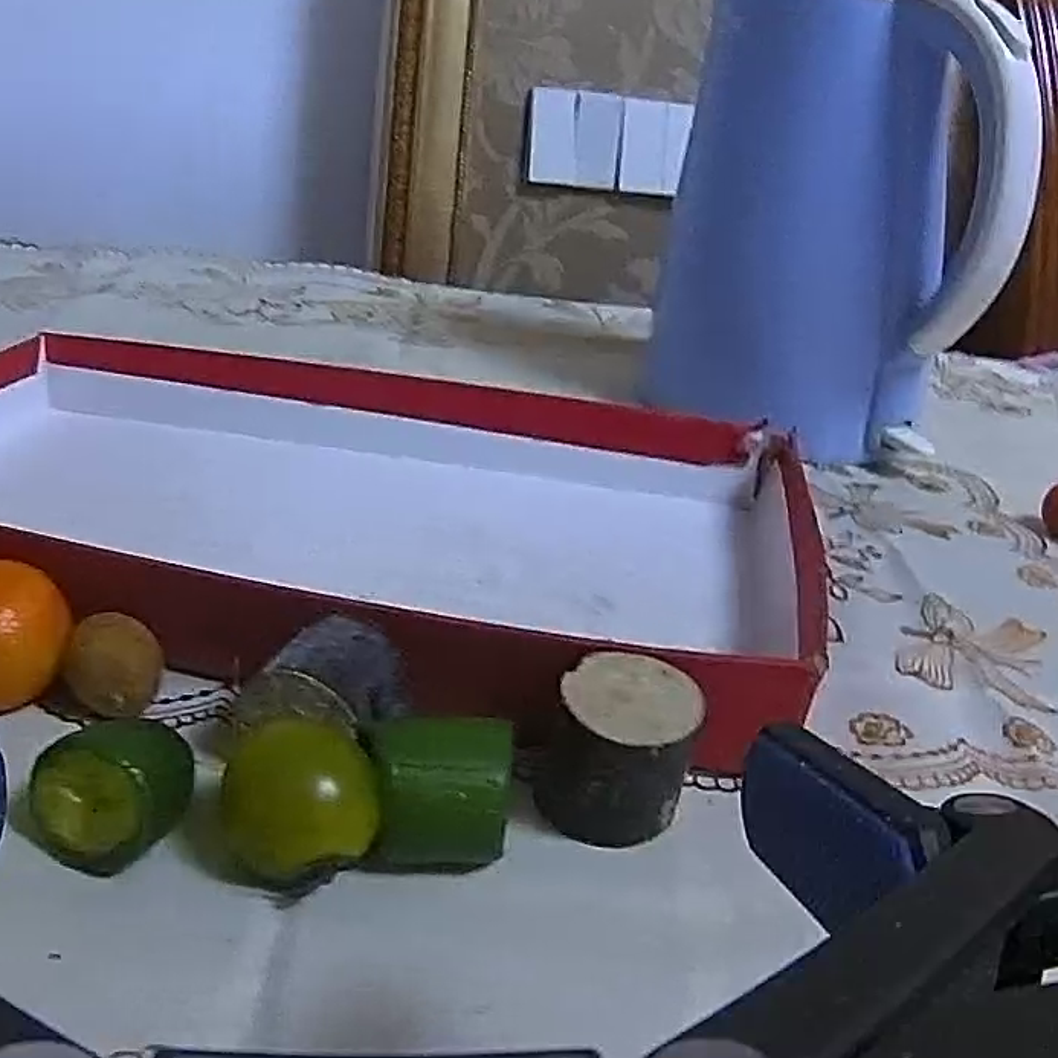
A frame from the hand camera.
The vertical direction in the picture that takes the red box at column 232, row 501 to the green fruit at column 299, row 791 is down.
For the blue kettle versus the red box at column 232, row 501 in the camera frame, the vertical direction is up.
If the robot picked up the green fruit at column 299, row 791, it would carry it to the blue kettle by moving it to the right in the frame.
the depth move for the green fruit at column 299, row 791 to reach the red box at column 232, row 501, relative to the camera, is farther
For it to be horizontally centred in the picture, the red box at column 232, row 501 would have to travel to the right.
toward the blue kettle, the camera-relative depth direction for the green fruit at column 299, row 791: farther
